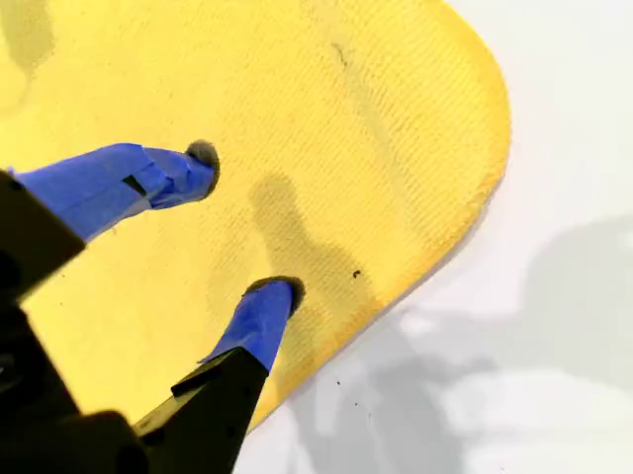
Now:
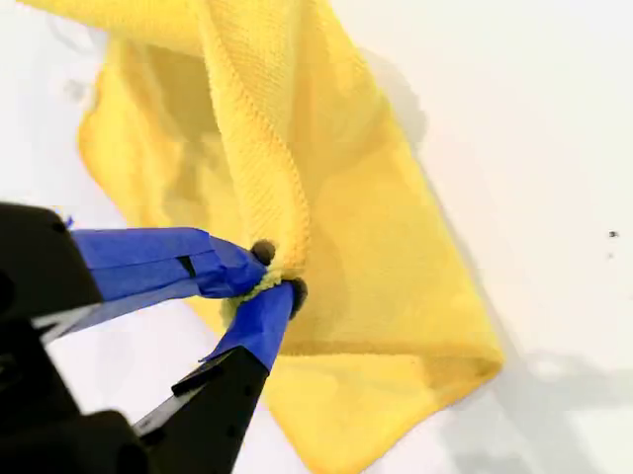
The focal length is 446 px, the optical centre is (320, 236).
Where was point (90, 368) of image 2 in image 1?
out of view
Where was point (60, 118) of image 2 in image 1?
out of view
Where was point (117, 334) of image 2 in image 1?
out of view
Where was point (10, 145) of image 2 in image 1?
out of view
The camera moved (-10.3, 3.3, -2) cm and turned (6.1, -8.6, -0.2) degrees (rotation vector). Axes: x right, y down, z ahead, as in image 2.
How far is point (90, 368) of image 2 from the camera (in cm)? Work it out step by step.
Match in image 1: out of view, so can't triangulate
Depth by eye ≈ 42.7 cm
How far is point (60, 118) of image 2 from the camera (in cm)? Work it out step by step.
Match in image 1: out of view, so can't triangulate
Depth by eye ≈ 44.0 cm
